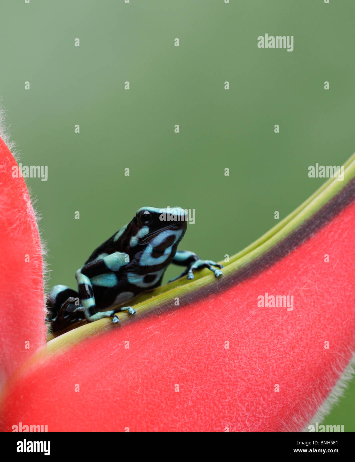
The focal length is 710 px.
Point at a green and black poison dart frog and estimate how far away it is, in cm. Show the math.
Position in the image: (126, 268)
Endpoints: (49, 320), (186, 226)
Span in pixels = √((186 − 49)² + (320 − 226)²) = 166 px
Real span ≈ 3.0 cm
Depth = focal length × real span / span in pixels = 710 × 3.0 / 166 = 12.8 cm
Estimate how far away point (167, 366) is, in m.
0.102
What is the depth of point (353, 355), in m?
0.106
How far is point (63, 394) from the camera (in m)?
0.100
